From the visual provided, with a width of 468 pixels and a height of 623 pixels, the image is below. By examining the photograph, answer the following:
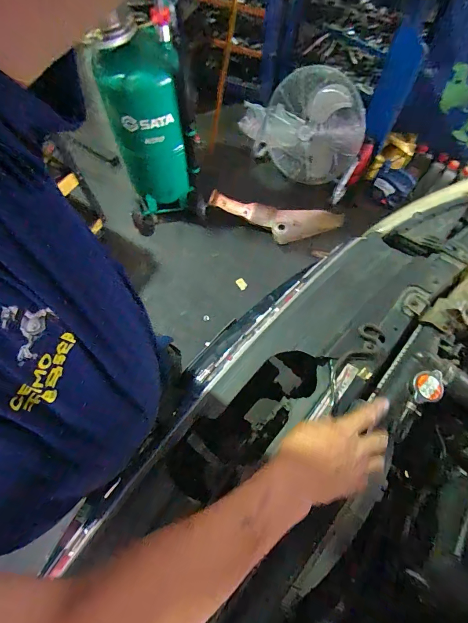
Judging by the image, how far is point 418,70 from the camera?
5.670 feet

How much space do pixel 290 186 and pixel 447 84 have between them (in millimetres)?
896

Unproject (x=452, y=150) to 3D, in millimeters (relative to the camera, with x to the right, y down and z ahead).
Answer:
(1175, -863, 1845)

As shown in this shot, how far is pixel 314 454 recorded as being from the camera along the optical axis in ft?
1.306

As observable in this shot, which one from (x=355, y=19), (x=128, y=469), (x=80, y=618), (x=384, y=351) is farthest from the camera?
(x=355, y=19)

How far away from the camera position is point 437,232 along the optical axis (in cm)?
72.2

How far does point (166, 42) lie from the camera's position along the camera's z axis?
51.87 inches

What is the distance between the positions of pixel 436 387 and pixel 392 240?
332mm

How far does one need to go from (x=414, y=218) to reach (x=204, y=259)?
4.219ft

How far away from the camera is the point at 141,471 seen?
1.714ft

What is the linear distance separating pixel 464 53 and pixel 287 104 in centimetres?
81.4

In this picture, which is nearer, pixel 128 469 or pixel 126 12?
pixel 128 469

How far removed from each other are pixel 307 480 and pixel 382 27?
2.138 meters

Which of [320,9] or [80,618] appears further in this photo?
[320,9]

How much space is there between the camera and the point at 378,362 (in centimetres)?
56.7

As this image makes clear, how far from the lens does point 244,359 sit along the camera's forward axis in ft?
2.052

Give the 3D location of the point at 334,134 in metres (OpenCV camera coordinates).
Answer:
(0.512, -0.904, 1.749)

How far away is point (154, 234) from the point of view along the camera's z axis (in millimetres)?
1886

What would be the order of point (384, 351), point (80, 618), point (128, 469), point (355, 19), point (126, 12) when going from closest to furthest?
1. point (80, 618)
2. point (128, 469)
3. point (384, 351)
4. point (126, 12)
5. point (355, 19)

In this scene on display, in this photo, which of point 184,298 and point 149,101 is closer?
point 149,101

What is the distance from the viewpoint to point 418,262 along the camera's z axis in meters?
0.655

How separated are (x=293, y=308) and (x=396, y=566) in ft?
1.441

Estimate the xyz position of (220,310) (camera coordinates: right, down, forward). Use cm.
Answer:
(-6.8, -0.3, 175.1)
